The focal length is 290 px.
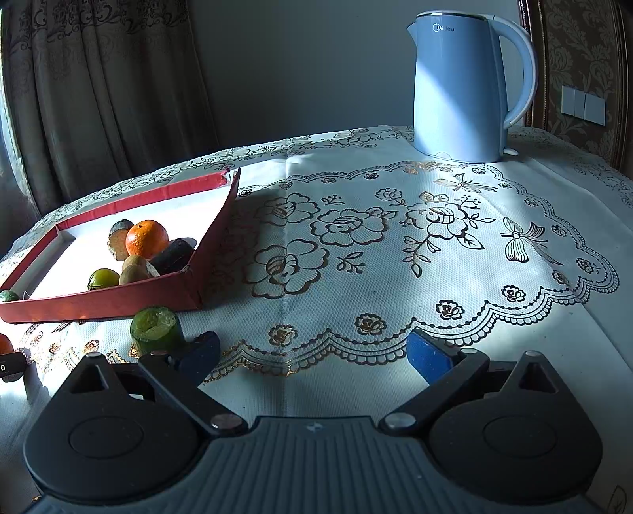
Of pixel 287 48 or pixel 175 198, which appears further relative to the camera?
pixel 287 48

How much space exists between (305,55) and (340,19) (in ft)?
0.688

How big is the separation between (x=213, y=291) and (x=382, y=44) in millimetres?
1138

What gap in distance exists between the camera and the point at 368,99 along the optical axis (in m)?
1.026

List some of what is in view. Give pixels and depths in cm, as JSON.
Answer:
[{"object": "tray", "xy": [119, 301], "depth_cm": 18.5}, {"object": "floral tablecloth", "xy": [396, 245], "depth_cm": 22.9}, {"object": "blue electric kettle", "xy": [461, 91], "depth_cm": 32.0}]

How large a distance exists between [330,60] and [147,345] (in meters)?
1.174

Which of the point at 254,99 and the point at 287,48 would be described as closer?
the point at 287,48

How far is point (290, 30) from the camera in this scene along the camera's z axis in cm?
89.5

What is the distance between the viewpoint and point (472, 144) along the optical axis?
35.3 cm

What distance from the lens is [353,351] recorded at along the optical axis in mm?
159

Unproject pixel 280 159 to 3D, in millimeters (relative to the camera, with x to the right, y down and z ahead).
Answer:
(-52, -164, 443)

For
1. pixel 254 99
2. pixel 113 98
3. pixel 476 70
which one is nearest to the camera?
pixel 476 70

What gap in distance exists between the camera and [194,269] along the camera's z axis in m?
0.191

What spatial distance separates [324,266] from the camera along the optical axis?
220mm

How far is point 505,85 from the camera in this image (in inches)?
12.13

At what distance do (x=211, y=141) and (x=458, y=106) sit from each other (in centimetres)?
114.1

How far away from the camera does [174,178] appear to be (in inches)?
18.31

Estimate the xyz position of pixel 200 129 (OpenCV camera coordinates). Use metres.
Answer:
(-0.496, -0.591, 1.140)
